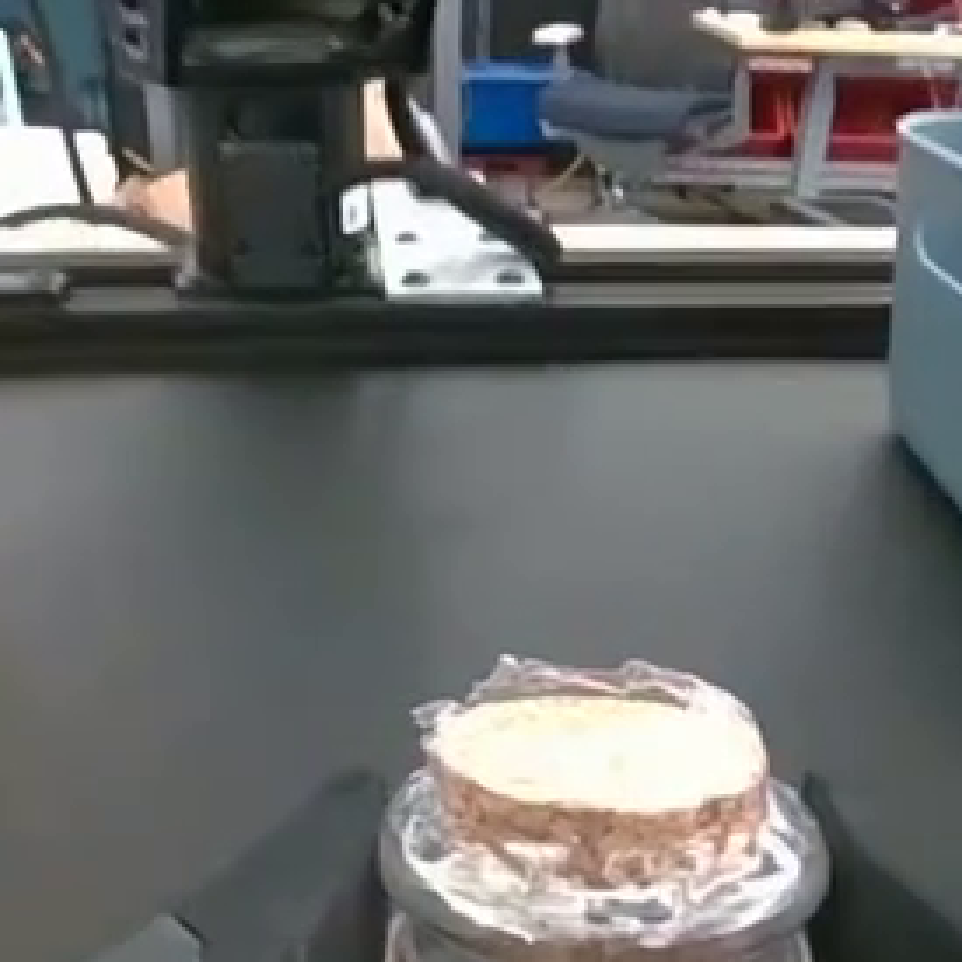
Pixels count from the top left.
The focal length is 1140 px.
Q: What's the distance from my viewpoint to the pinkish cork lid?
A: 85 mm
Q: I need the length of the pinkish cork lid.
A: 25 mm
